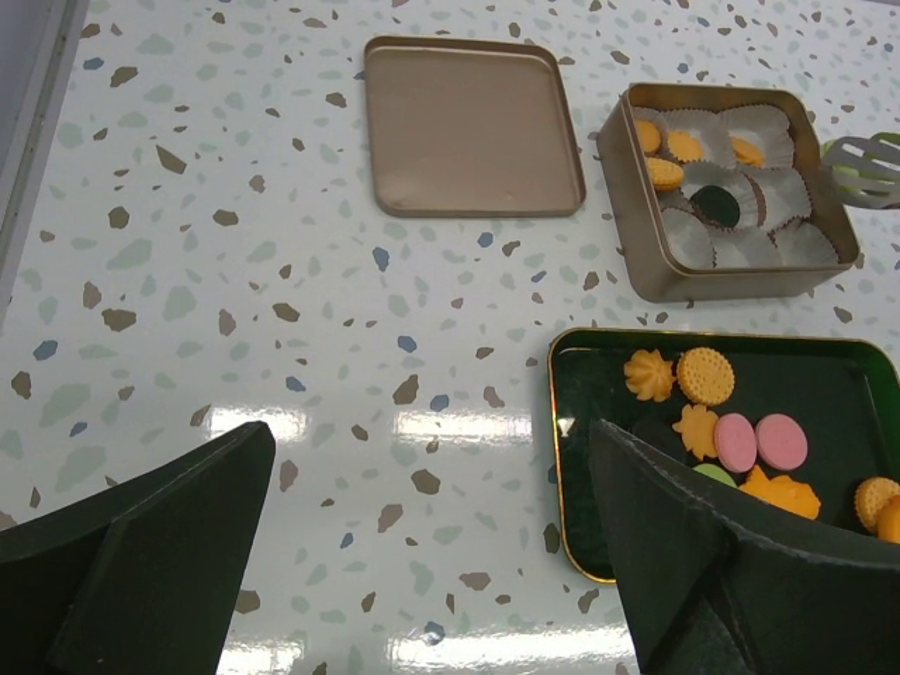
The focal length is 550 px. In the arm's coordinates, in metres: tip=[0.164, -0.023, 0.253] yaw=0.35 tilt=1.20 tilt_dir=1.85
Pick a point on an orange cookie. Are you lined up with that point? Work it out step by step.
Orange cookie: pixel (705, 371)
Spot straight below the gripper: (384, 499)
Offset right in the picture ≈ 0.249 m
Offset up in the picture ≈ 0.099 m
Picture right, in the arm's axes = (cos(yaw), sin(yaw)) = (cos(0.35), sin(0.35)) = (0.939, 0.343)
Picture up, in the arm's axes = (-sin(yaw), cos(yaw)) = (-0.343, 0.939)
Move = offset right × picture right + offset up × picture up = 0.249 × (0.939, 0.343) + 0.099 × (-0.343, 0.939) = (0.200, 0.178) m
Target = tip + move = (0.164, -0.023) + (0.200, 0.178) = (0.364, 0.155) m
Distance to move = √(0.200² + 0.178²) = 0.268 m
Lined up (within 0.02 m)? 0.268 ≥ 0.02, so no
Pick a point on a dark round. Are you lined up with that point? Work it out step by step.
Dark round: pixel (713, 203)
Spot straight below the gripper: (384, 499)
Offset right in the picture ≈ 0.286 m
Offset up in the picture ≈ 0.261 m
Picture right, in the arm's axes = (cos(yaw), sin(yaw)) = (cos(0.35), sin(0.35)) = (0.939, 0.343)
Picture up, in the arm's axes = (-sin(yaw), cos(yaw)) = (-0.343, 0.939)
Move = offset right × picture right + offset up × picture up = 0.286 × (0.939, 0.343) + 0.261 × (-0.343, 0.939) = (0.179, 0.343) m
Target = tip + move = (0.164, -0.023) + (0.179, 0.343) = (0.343, 0.320) m
Distance to move = √(0.179² + 0.343²) = 0.387 m
Lined up (within 0.02 m)? 0.387 ≥ 0.02, so no
